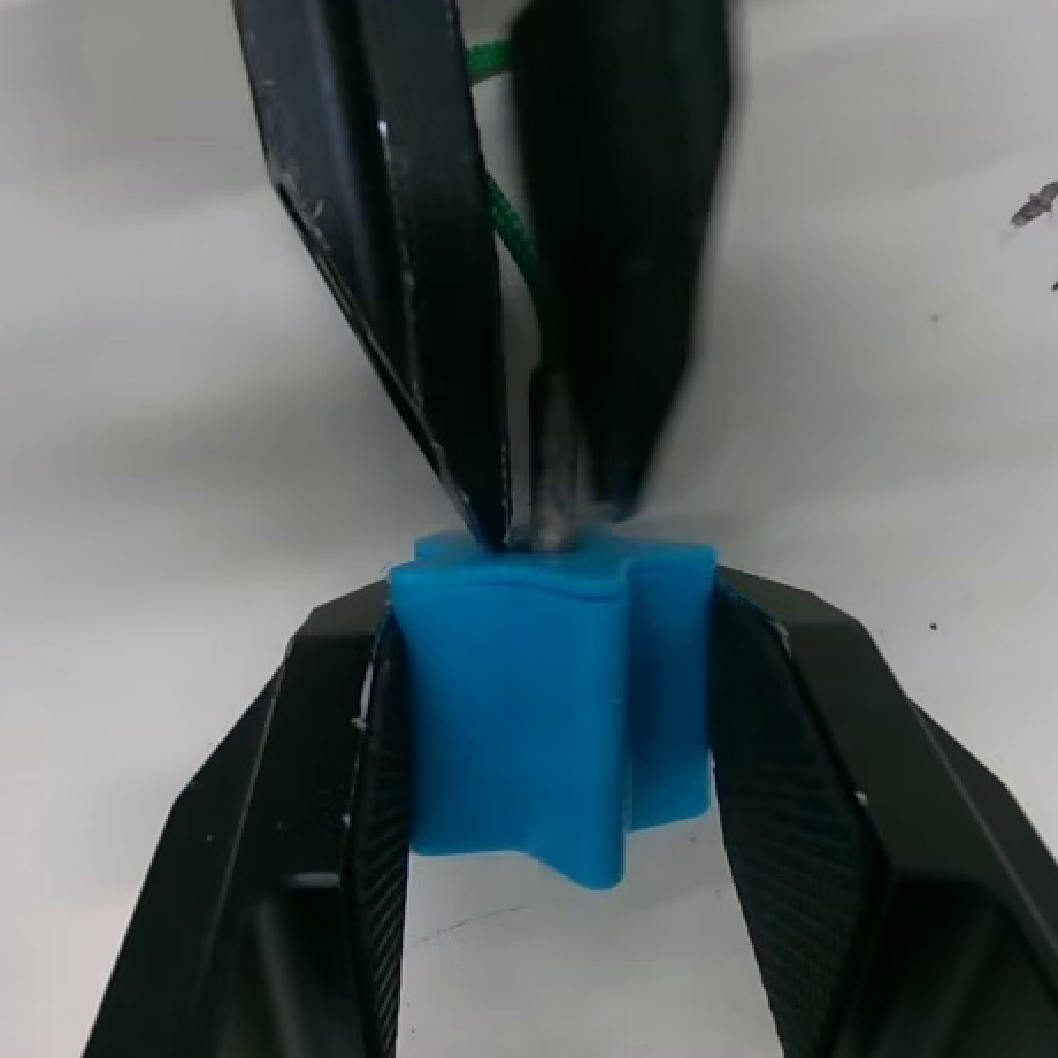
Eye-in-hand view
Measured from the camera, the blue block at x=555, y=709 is 8.0 centimetres away.
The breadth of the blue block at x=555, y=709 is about 2.9 centimetres.
